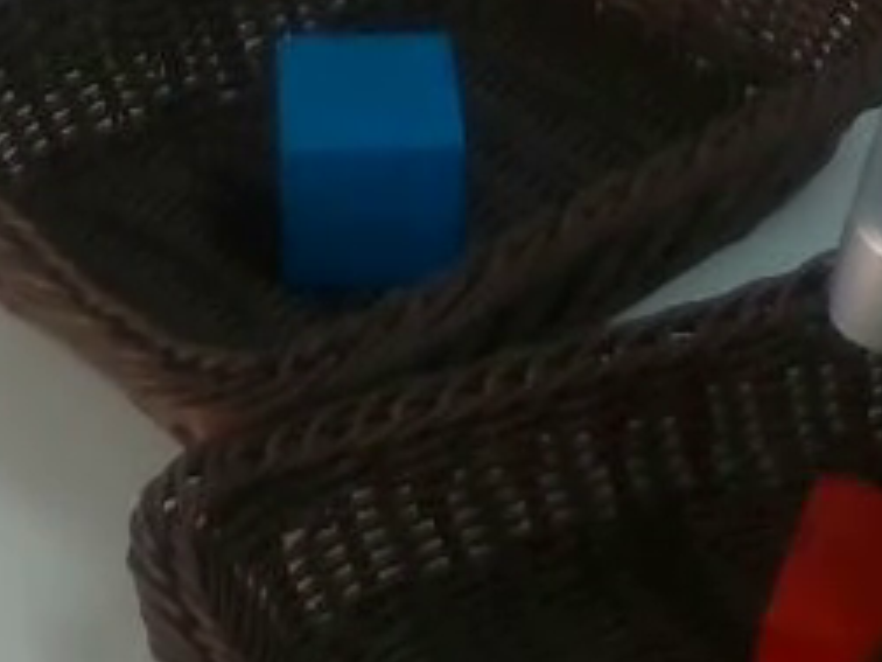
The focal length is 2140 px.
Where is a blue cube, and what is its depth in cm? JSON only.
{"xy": [376, 197], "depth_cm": 57.7}
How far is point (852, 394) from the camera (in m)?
0.556
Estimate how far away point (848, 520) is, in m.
0.487
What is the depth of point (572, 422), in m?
0.525
